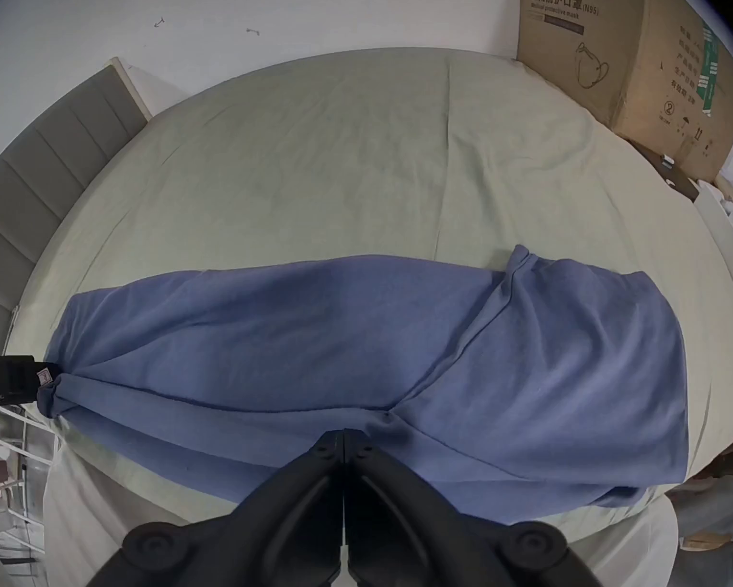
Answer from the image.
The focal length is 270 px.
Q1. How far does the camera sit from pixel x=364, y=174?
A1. The camera is 0.266 meters from pixel x=364, y=174.

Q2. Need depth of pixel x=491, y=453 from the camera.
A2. Depth: 0.116 meters.

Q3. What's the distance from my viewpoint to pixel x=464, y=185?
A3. Its depth is about 0.246 meters.

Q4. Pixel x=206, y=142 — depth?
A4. Close to 0.391 meters.

